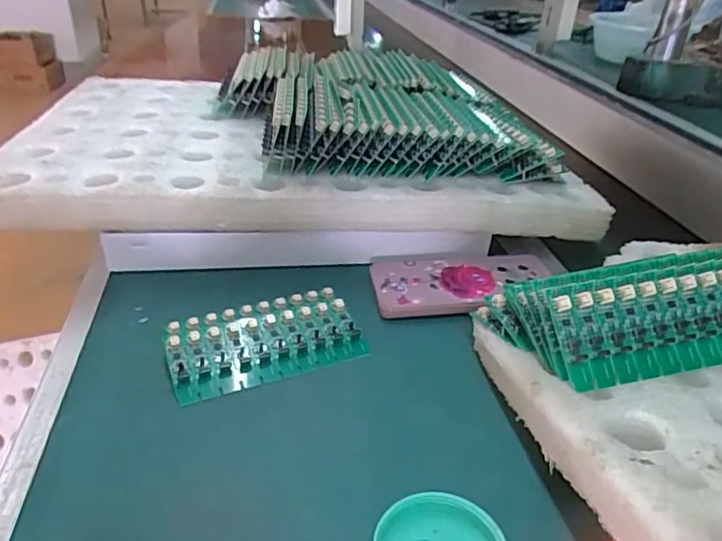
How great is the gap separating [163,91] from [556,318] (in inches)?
22.48

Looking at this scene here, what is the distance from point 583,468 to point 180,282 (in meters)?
0.370

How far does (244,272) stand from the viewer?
1.698 ft

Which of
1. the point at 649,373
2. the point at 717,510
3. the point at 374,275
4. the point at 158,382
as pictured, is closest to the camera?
the point at 717,510

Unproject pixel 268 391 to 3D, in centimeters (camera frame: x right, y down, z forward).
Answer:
(-6.3, 8.2, 39.0)

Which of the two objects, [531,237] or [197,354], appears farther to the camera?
[531,237]

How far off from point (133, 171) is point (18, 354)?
1.949 ft

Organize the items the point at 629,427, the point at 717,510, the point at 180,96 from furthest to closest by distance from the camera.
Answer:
the point at 180,96, the point at 629,427, the point at 717,510

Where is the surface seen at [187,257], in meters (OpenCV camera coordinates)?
(-0.151, -0.011, 0.500)

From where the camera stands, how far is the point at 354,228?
49.5 cm

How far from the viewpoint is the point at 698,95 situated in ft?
3.359

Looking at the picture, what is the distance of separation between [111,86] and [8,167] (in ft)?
0.879

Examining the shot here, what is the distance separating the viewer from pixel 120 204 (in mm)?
456

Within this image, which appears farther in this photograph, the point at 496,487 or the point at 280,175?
the point at 280,175

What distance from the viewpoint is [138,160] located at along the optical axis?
1.680ft

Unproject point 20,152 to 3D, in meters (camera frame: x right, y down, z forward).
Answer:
(-0.306, -0.106, 0.518)

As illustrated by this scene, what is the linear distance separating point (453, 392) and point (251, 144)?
0.319 metres

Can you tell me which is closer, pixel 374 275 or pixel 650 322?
pixel 650 322

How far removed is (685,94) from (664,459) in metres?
0.958

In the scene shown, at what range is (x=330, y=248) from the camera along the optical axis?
51.2 cm

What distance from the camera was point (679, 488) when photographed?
24.8 cm

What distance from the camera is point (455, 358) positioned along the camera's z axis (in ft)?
1.403

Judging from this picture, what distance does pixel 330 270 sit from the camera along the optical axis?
527 millimetres
